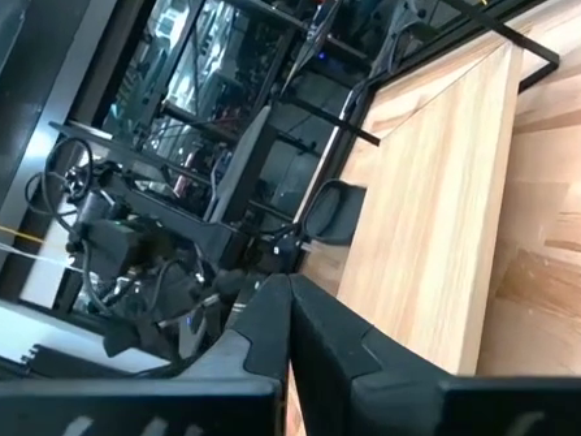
nearer of the point at 363,361 and the point at 122,262: point at 363,361
nearer of the point at 395,197 and the point at 239,354: point at 239,354
nearer of the point at 410,137 and the point at 536,169: point at 536,169
the point at 328,409 observed depth (cm): 7.1
